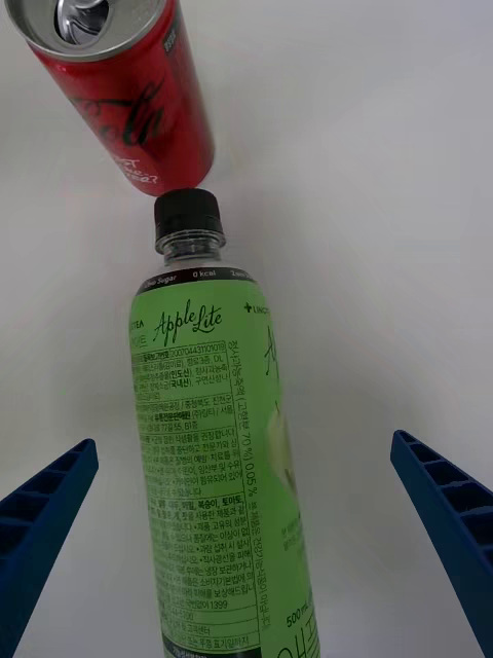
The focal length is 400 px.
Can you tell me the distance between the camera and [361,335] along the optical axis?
210 millimetres

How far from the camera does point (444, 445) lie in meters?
0.202

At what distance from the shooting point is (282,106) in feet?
0.742

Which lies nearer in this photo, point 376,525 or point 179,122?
point 179,122

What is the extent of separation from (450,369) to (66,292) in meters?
0.209

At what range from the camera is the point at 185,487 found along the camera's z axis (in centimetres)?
14.6

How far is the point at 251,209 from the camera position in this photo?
0.221 m

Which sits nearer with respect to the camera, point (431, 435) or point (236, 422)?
point (236, 422)

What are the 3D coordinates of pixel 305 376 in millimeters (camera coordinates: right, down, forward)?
(31, 24, 209)

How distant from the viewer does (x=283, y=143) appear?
0.224 m

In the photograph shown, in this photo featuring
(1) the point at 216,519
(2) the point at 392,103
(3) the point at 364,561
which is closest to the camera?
(1) the point at 216,519

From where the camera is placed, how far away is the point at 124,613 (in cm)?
20.3

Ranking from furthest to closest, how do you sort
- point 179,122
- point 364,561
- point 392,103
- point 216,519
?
point 392,103, point 364,561, point 179,122, point 216,519

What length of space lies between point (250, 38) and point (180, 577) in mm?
275

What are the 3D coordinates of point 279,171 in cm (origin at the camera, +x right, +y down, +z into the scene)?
(1.9, -8.8, 22.2)

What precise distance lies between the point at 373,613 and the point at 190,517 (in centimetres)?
12.0

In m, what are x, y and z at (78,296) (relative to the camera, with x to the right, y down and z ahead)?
(-0.092, -0.018, 0.222)

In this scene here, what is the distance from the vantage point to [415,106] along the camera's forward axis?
22.1cm

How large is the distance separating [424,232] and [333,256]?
5.0cm

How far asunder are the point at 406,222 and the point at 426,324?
56mm

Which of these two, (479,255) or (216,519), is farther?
(479,255)

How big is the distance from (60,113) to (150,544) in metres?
0.246

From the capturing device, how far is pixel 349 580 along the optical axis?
19.8 centimetres
